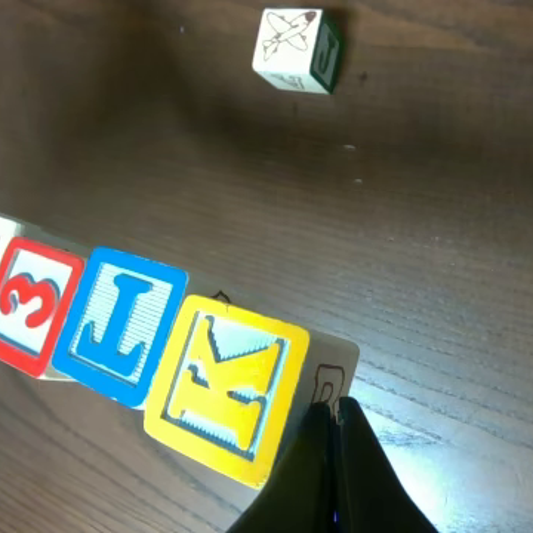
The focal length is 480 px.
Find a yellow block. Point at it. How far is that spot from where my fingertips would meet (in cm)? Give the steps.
Where the fingertips would meet: pixel (318, 441), depth: about 9.5 cm
Yellow block: pixel (221, 397), depth: about 8.6 cm
Ahead = object depth - fingertip depth = 8.6 - 9.5 = -0.9 cm
Right of the fingertips: about -1.8 cm
Down from the fingertips: about -1.1 cm
Total distance = sqrt(ahead^2 + right^2 + down^2) = sqrt((-0.9)^2 + (-1.8)^2 + (-1.1)^2) = 2.3 cm
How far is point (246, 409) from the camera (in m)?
0.09
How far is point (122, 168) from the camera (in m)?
0.28
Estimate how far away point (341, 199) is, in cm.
23.6
